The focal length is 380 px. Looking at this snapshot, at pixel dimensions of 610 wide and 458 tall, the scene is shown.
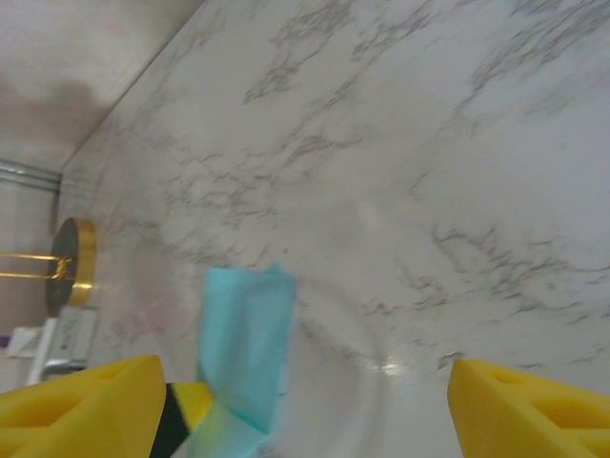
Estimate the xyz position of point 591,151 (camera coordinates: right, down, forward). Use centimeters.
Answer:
(11.6, -3.3, 15.0)

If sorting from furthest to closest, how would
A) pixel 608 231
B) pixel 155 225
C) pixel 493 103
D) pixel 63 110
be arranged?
pixel 63 110 → pixel 155 225 → pixel 493 103 → pixel 608 231

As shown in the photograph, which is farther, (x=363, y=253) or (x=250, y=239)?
(x=250, y=239)

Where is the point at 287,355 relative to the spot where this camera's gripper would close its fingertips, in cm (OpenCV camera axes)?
(-1.2, 4.4, 15.0)

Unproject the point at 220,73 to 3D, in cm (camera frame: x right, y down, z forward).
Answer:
(-8.2, -15.4, 36.3)

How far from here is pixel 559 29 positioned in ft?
0.542

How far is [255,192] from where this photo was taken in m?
0.295

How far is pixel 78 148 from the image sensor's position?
67.0 centimetres

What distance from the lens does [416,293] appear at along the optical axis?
0.626ft

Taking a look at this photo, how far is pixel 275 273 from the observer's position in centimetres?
26.4

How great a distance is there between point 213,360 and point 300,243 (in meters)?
0.124

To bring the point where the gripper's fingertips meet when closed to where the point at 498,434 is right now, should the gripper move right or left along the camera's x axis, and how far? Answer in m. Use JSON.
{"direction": "right", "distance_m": 0.036}

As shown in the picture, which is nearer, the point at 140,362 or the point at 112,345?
the point at 140,362

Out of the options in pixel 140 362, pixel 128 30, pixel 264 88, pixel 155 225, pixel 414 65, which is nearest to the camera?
pixel 140 362

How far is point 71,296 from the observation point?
1.638 ft

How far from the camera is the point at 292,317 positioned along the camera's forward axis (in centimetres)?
24.7

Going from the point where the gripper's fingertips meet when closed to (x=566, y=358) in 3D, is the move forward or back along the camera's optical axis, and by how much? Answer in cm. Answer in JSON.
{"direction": "forward", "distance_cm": 5.1}

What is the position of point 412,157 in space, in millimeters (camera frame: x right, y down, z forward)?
(59, -41, 205)

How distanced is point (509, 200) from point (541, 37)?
76mm

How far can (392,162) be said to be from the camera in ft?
0.701

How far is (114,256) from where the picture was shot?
470 millimetres

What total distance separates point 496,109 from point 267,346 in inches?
7.78

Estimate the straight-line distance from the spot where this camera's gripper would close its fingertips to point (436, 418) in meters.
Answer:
0.113

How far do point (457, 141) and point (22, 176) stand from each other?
0.824 metres

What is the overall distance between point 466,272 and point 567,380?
56 mm

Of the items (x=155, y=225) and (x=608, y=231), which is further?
(x=155, y=225)

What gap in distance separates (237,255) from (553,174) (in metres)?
0.215
